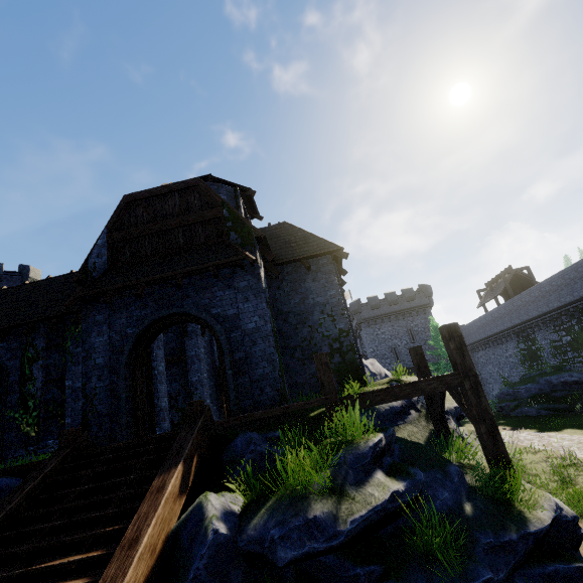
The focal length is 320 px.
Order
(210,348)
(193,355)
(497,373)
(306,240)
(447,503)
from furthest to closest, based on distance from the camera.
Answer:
(497,373), (210,348), (193,355), (306,240), (447,503)

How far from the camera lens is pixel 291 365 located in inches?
507

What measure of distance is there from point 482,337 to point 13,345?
4467cm

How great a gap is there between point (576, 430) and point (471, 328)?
87.9ft

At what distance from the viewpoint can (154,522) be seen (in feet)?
14.6

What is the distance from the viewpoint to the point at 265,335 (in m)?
10.3

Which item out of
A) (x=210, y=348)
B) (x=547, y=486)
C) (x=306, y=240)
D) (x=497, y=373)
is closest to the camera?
(x=547, y=486)

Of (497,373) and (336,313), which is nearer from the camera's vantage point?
(336,313)

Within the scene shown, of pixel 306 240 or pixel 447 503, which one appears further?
pixel 306 240

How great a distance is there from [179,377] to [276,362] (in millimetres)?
11065

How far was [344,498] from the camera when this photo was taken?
4475mm

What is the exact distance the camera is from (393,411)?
970cm

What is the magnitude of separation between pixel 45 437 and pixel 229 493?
12.1m

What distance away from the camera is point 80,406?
13049 mm

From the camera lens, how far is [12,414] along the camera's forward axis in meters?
13.1

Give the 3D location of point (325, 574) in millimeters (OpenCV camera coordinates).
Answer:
(489, 4039, 4489)

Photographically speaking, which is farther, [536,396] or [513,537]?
[536,396]

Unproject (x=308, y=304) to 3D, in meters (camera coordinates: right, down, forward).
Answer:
(0.73, 0.57, 13.63)

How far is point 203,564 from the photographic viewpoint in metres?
3.96

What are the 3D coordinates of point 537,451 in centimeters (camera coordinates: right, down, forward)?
(1108, 723, 1422)

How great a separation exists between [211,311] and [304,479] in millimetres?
6932

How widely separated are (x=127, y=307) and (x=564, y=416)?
27457 millimetres

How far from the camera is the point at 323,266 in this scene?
1413cm
